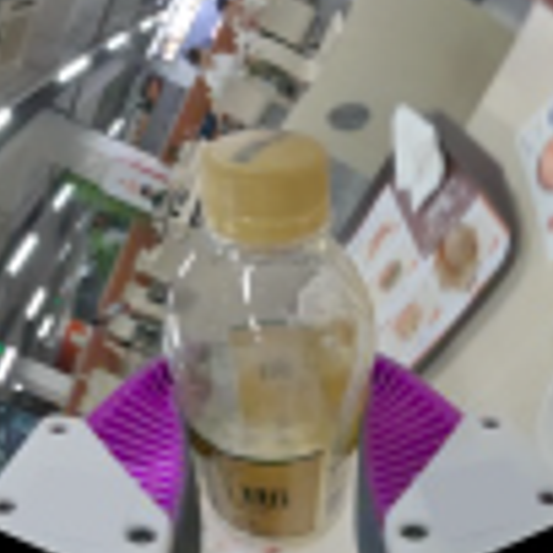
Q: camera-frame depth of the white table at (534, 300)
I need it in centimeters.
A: about 32.6 cm
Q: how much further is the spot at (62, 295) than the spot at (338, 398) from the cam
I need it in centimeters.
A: about 728.6 cm
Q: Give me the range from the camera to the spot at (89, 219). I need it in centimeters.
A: about 753.3 cm
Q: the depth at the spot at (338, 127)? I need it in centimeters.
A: about 73.4 cm
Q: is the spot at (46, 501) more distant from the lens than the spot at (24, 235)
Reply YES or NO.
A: NO
